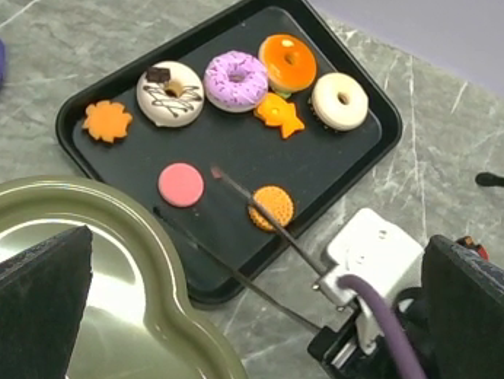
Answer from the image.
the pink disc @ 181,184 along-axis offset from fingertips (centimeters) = 27.1
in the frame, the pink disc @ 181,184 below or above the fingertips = above
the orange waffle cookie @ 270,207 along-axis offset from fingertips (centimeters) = 26.8
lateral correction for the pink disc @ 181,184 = left
